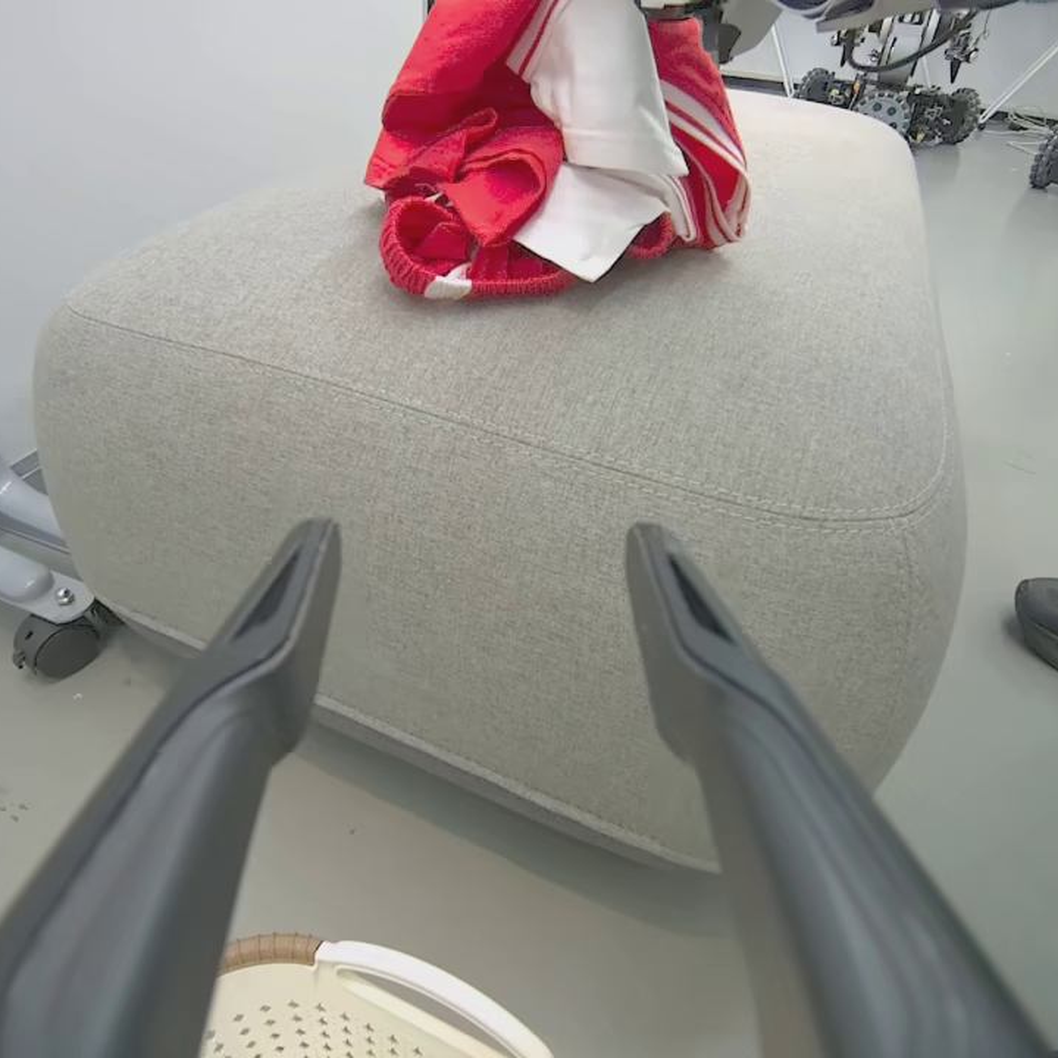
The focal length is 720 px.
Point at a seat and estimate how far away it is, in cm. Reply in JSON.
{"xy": [548, 485], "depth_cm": 32.4}
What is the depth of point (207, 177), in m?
0.850
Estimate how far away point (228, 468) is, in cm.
38.4
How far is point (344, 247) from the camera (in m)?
0.433
